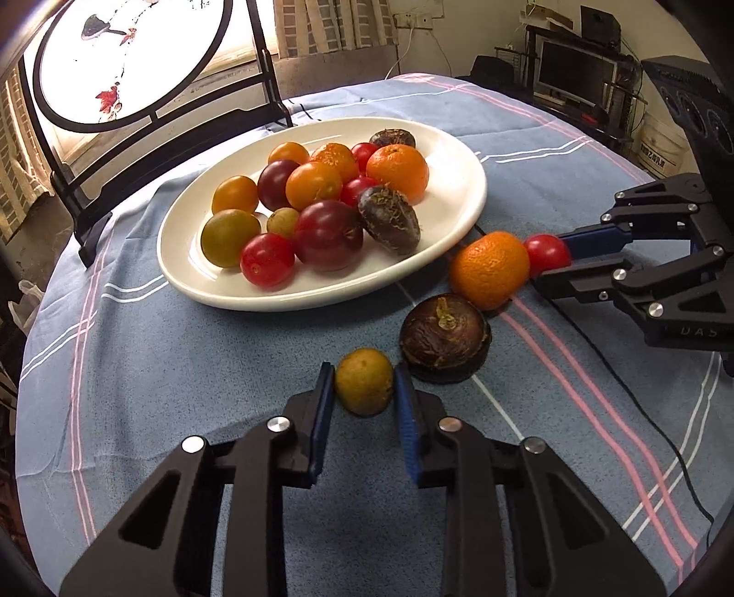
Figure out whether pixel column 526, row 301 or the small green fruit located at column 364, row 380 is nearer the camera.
The small green fruit located at column 364, row 380.

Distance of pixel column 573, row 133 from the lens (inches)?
Approximately 11.2 inches.

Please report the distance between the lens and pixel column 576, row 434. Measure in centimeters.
Approximately 9.4 centimeters.

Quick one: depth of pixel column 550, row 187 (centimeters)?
Approximately 21.3 centimeters.

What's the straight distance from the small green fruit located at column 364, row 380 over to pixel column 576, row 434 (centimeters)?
Approximately 10.6 centimeters.

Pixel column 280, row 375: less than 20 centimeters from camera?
Yep.

